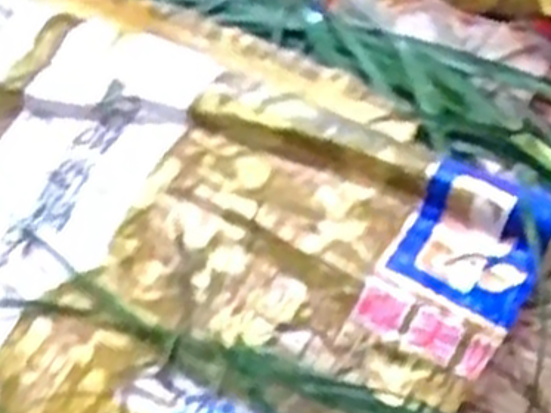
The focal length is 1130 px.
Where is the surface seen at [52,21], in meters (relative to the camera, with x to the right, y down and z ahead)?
(-0.166, -0.138, 0.868)

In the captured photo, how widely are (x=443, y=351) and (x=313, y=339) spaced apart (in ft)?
0.289

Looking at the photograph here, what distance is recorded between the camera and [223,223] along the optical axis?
31.12 inches

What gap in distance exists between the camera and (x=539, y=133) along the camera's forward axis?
3.116 ft

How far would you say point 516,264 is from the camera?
29.90 inches

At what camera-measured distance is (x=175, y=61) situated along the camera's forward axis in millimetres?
855

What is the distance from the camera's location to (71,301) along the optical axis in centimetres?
74.4

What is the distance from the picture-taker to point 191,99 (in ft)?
2.722

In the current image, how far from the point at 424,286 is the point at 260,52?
0.832ft

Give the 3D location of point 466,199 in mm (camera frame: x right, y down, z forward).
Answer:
(130, -5, 760)

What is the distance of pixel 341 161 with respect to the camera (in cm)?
79.1

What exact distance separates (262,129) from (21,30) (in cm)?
20.7

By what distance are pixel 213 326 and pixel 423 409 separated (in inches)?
5.98

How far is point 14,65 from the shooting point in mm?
856

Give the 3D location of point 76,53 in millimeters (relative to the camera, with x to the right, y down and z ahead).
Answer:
(-147, -113, 859)

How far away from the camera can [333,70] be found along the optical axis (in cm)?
88.2
